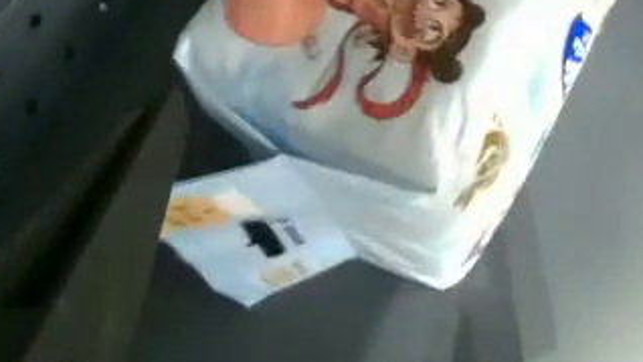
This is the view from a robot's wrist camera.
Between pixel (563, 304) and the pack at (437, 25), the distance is 116mm.
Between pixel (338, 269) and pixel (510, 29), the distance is 122mm.
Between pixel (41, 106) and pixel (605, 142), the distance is 217mm.
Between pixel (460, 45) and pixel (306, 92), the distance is 36mm.
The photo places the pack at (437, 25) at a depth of 149mm.
